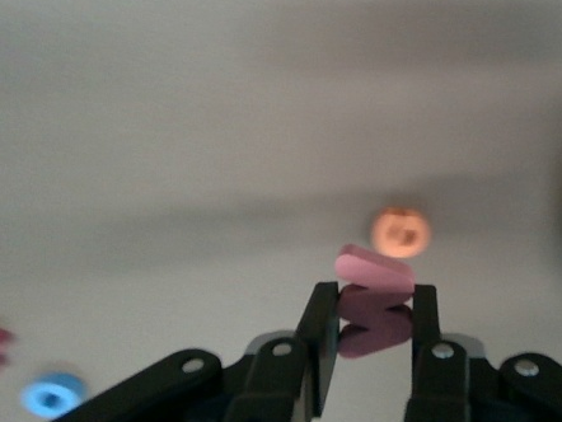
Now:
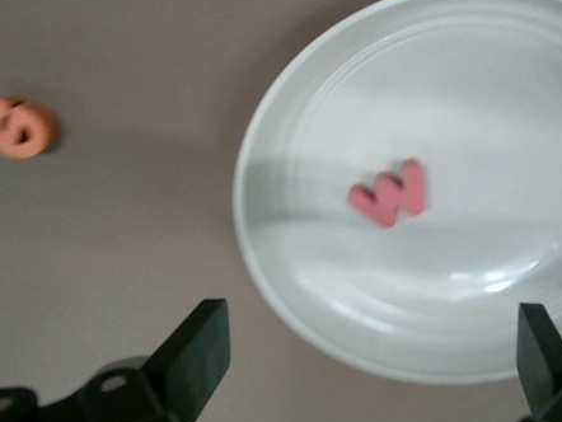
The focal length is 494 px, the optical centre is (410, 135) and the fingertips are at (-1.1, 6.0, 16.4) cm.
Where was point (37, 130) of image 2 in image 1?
[421, 229]
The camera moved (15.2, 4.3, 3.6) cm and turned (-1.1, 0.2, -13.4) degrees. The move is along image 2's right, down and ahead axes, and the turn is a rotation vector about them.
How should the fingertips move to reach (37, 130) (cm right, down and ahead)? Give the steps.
In image 1: (421, 229)
Lens distortion: small
Corrected for the turn = (421, 229) rotated by (1.1, -0.2, 13.4) degrees = (398, 219)
Shift in x = 398 - 37 = 361 px
Pixels from centre = 398 - 410 = -12 px
Depth = (focal length × move right - pixels from centre × move ahead) / shift = (494 × 15.2 - (-12) × 3.6) / 361 = (7508.8 - (-43.2)) / 361 = 7552 / 361 = 20.9 cm
Right of the camera ≈ -16.0 cm
Down from the camera ≈ -0.2 cm
From the fingertips = (right, down, depth) - fingertips = (-16.0, -0.2, 20.9) - (-1.1, 6.0, 16.4) = (-14.9, -6.2, 4.5) cm
If I closed now, would that point be between the fingertips? no
